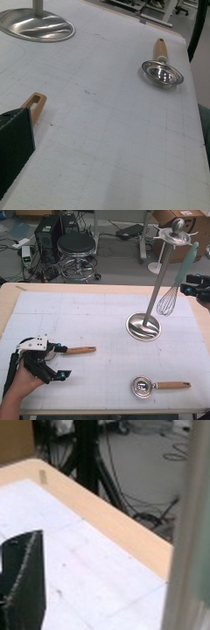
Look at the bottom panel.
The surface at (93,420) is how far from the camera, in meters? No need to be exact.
~1.62 m
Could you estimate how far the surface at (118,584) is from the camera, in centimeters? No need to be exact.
~53 cm
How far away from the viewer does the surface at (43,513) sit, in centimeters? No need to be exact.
~68 cm
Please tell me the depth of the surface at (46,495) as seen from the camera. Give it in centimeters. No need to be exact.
~73 cm
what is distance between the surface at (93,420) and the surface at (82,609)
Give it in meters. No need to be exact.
~1.25 m
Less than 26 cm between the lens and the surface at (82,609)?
no
